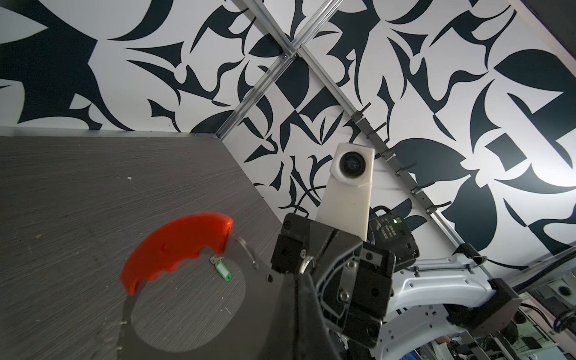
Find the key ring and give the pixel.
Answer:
(223, 271)

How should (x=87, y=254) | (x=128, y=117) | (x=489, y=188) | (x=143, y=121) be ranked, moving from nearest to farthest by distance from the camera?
(x=87, y=254), (x=128, y=117), (x=143, y=121), (x=489, y=188)

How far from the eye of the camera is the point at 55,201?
31.2 cm

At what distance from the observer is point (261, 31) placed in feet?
1.888

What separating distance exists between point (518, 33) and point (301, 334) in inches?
34.22

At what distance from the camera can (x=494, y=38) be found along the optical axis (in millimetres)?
557

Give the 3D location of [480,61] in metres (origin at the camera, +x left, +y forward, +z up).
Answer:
(-0.535, 0.574, 0.300)

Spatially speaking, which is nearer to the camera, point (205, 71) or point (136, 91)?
point (136, 91)

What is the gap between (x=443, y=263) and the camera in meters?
0.345

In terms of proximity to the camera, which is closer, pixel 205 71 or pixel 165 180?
pixel 165 180

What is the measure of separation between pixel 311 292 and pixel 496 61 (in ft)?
2.677

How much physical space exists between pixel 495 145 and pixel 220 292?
0.830 meters

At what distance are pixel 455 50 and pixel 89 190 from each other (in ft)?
3.088

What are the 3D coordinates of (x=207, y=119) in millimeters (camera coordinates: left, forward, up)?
(312, 726, 181)

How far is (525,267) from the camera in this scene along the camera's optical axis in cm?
61.3

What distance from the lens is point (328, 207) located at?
0.593 feet

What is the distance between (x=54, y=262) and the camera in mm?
274

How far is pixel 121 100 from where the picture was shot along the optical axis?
0.450 metres
